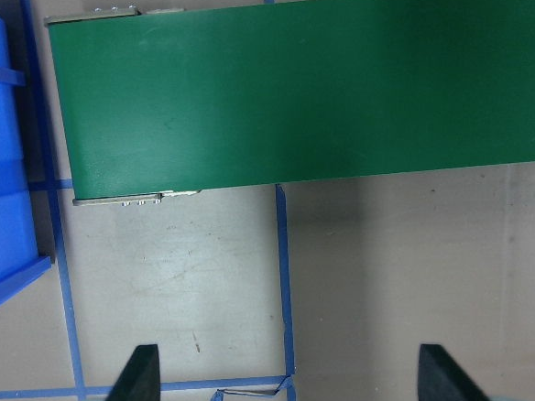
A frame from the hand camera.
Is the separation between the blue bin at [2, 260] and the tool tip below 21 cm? no
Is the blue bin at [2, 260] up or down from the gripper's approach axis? down
